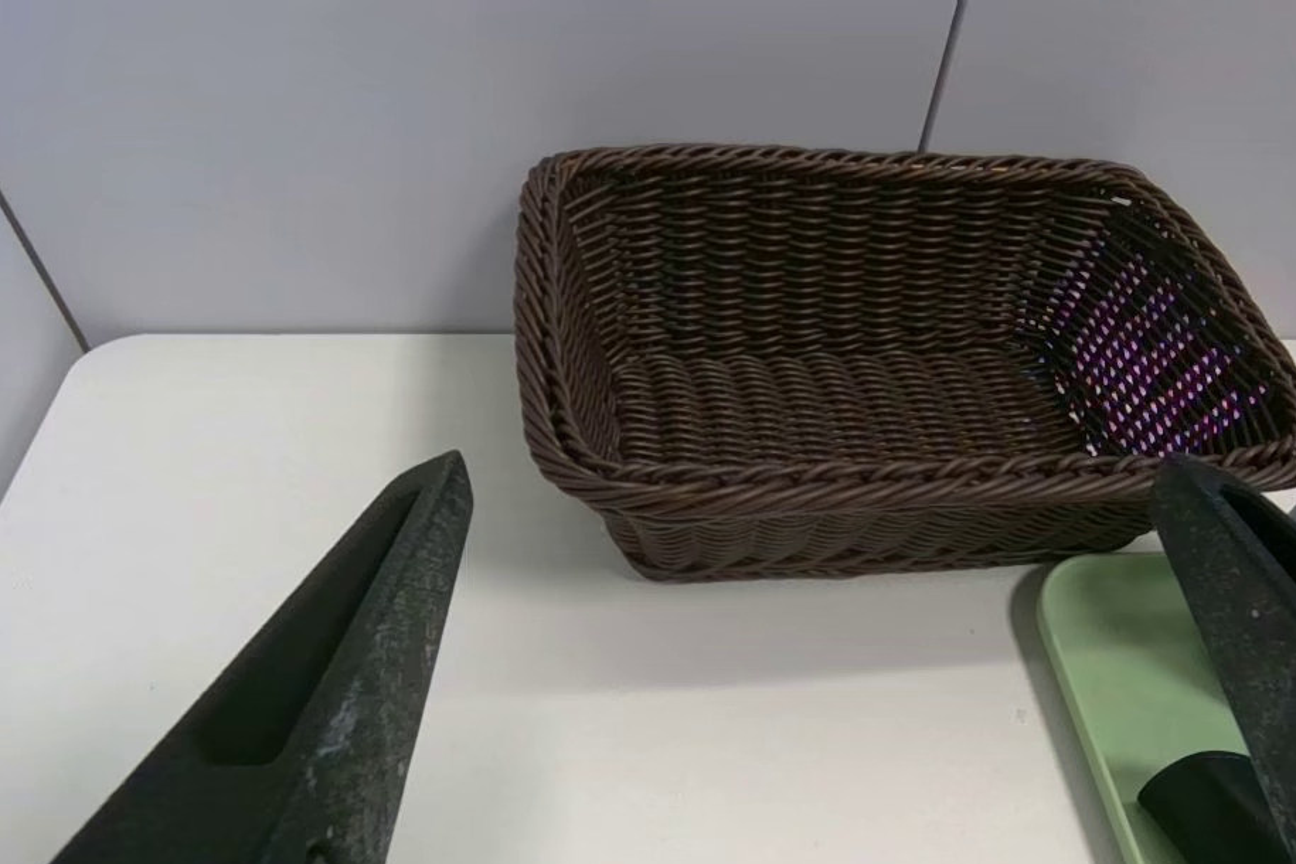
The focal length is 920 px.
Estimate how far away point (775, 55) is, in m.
0.381
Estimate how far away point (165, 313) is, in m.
0.440
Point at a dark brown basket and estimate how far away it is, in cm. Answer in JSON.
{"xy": [908, 489], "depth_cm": 29.7}
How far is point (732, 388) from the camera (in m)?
0.446
